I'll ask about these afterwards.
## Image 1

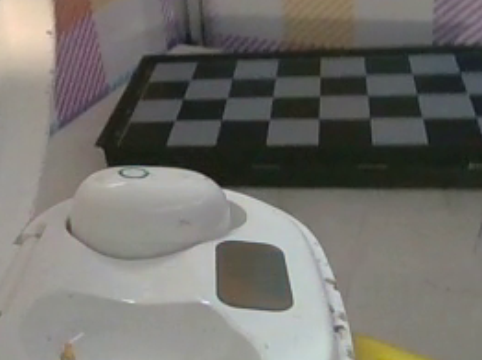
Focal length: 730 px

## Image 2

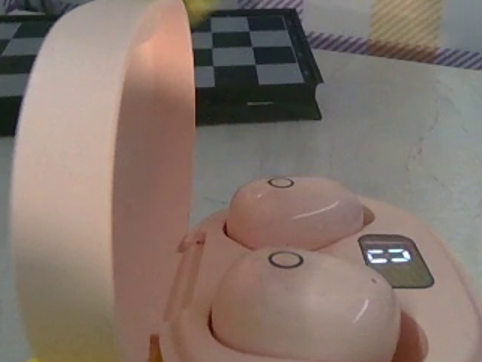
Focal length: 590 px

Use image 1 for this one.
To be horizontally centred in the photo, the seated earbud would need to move right.
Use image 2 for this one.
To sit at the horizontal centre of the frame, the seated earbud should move left.
